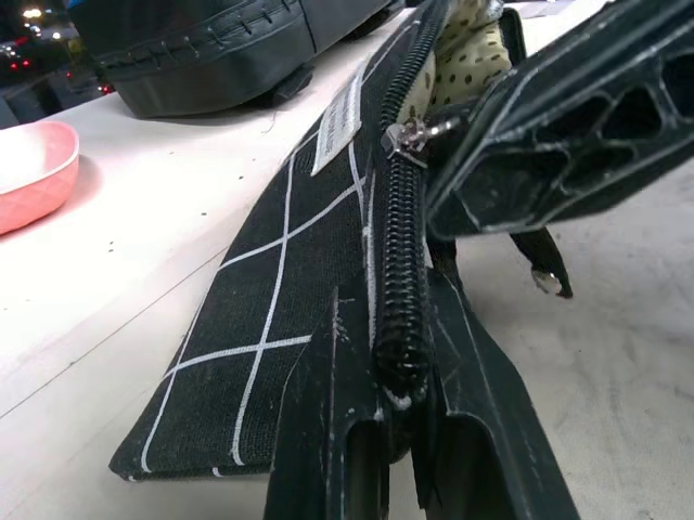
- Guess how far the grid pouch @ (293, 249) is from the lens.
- The depth is 13.1 cm.
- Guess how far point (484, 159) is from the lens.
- The depth is 7.0 cm.
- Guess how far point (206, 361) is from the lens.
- The depth is 13.2 cm.
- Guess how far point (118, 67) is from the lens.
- The depth is 36.0 cm.
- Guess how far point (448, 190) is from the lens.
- The depth is 7.4 cm.
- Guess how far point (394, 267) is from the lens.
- The depth is 6.7 cm.
